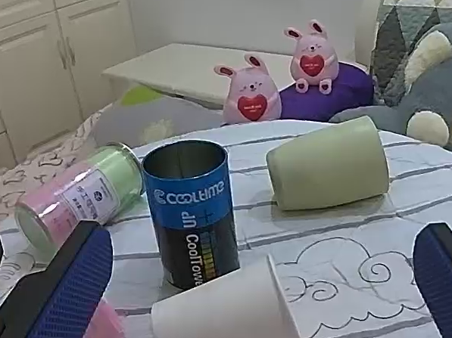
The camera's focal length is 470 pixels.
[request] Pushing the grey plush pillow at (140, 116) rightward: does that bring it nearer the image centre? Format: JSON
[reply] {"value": "yes"}
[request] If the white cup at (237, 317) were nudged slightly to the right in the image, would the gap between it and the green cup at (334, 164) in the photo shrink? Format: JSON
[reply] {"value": "yes"}
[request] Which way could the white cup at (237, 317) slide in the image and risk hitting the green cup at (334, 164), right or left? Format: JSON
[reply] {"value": "right"}
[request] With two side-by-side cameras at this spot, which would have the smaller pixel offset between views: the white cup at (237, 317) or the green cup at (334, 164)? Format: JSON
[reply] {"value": "the green cup"}
